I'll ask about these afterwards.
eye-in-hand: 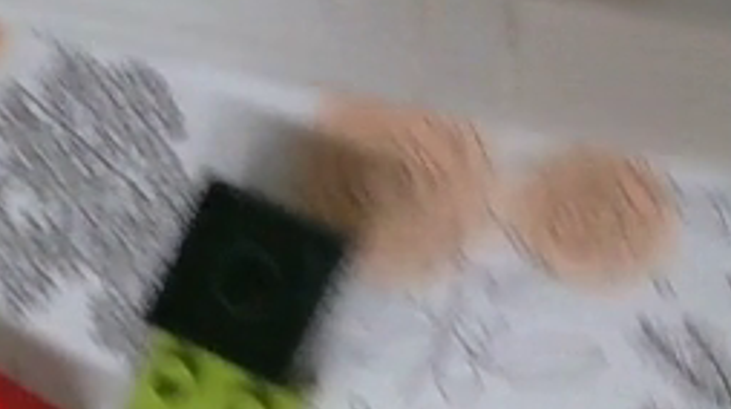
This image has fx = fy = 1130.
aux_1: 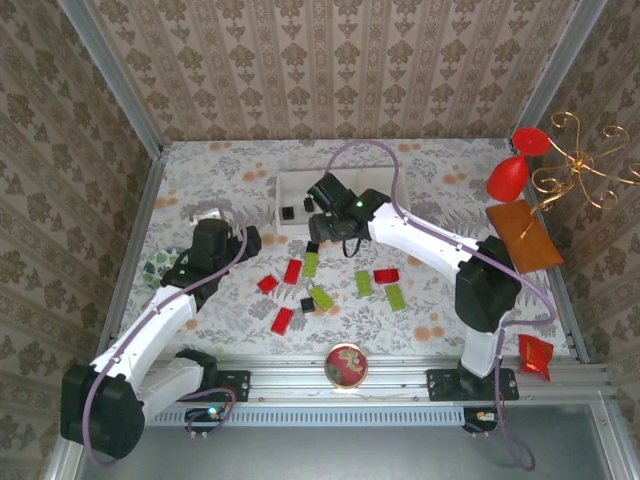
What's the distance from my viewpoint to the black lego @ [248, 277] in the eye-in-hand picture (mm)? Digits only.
214
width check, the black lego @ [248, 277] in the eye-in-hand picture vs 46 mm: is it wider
No
